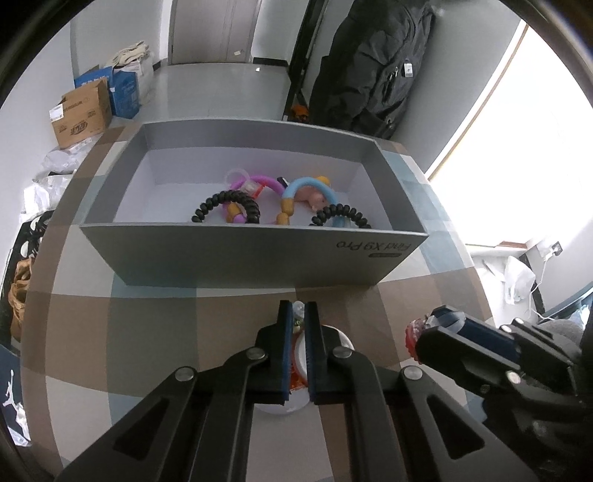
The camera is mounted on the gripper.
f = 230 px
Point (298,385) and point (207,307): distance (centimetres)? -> 7.0
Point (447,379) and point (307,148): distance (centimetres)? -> 21.5
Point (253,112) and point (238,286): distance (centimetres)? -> 125.8
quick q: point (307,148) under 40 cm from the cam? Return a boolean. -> True
